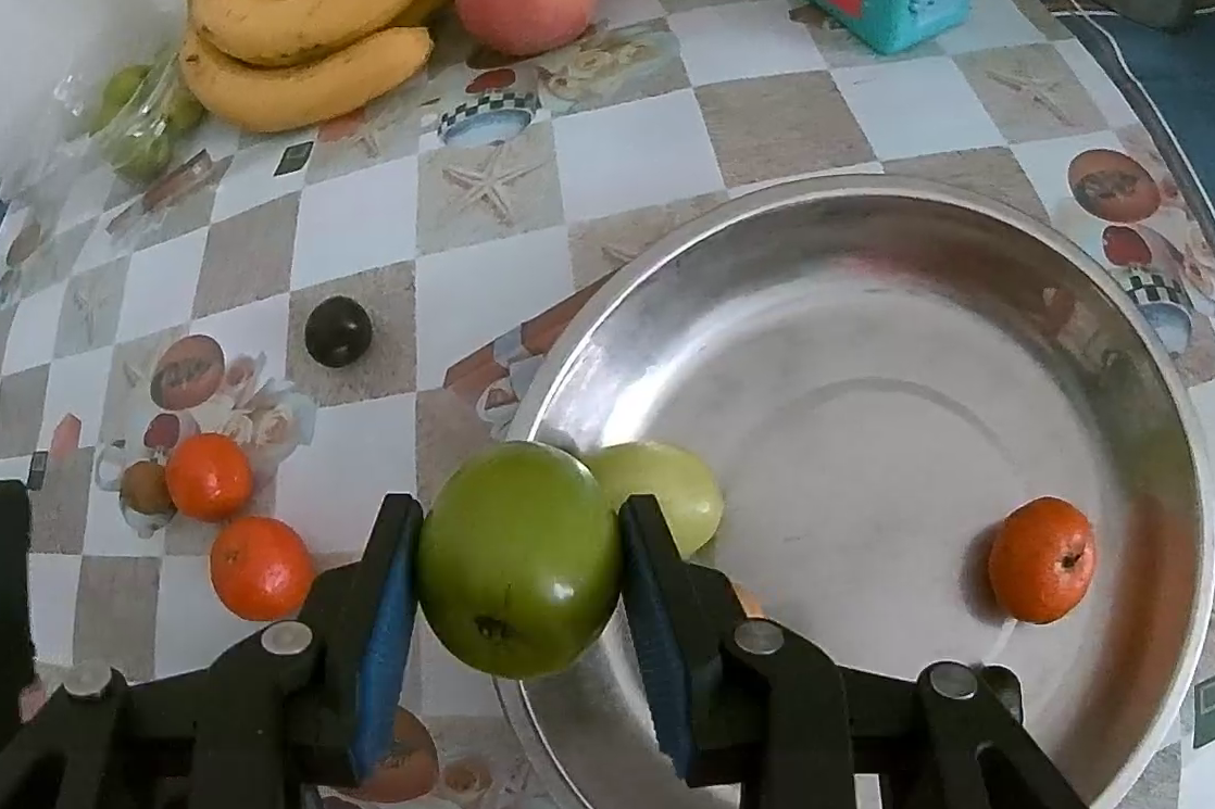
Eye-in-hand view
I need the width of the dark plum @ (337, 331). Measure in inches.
1.2 inches.
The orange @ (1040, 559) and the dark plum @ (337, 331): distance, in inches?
10.2 inches.
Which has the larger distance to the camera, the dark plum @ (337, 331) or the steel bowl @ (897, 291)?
The dark plum.
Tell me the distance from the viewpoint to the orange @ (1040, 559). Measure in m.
0.137 meters.
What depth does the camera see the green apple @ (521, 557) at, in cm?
10.0 centimeters.
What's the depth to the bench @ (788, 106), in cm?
26.0 centimeters.
